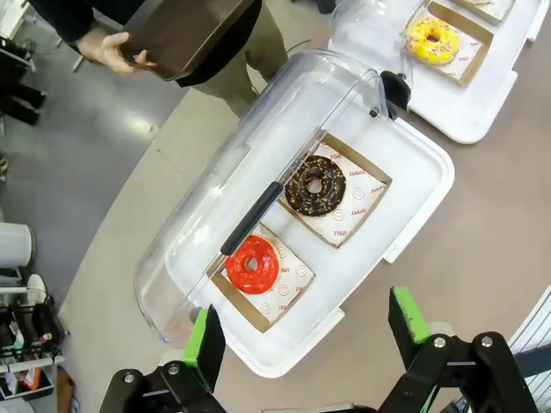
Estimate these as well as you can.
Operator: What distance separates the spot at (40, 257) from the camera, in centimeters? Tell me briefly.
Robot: The spot at (40, 257) appears at a camera distance of 219.5 centimeters.
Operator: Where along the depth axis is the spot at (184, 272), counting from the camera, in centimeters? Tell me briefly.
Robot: The estimated depth of the spot at (184, 272) from the camera is 35.9 centimeters.
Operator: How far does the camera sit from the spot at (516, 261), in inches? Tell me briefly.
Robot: The distance from the camera to the spot at (516, 261) is 14.5 inches.
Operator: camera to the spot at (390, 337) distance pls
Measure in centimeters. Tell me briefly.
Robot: Along the camera's viewing axis, the spot at (390, 337) is 42.9 centimeters out.
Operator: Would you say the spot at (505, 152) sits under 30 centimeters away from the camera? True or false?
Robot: false
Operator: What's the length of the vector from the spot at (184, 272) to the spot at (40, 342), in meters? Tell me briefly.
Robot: The spot at (184, 272) and the spot at (40, 342) sit about 2.514 meters from each other.
